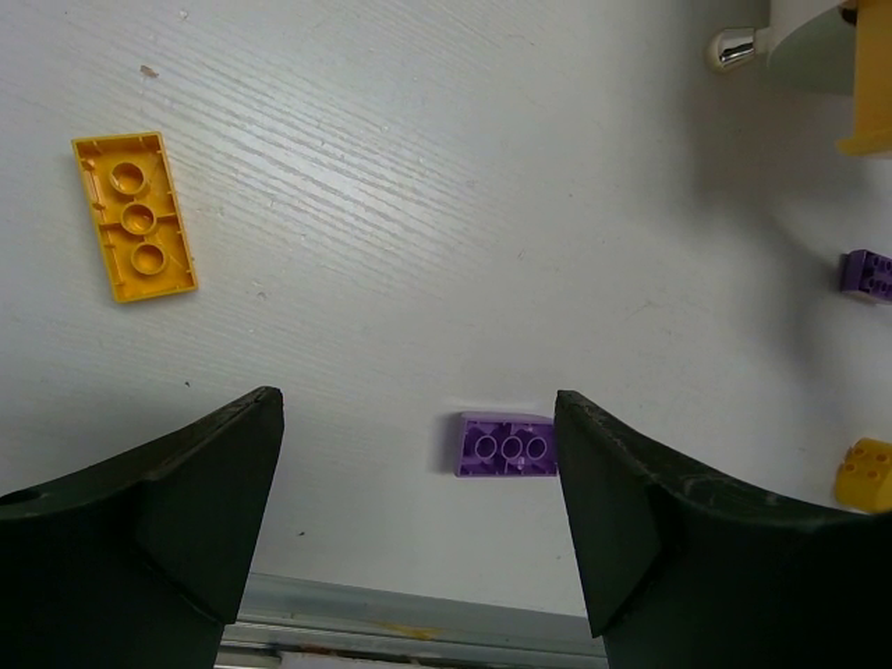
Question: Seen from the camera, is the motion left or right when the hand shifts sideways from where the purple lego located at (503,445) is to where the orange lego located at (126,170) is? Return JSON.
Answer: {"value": "left"}

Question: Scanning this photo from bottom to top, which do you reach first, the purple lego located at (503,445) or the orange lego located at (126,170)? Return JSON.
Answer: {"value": "the purple lego"}

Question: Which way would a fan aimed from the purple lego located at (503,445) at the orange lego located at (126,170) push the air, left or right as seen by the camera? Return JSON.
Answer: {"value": "left"}

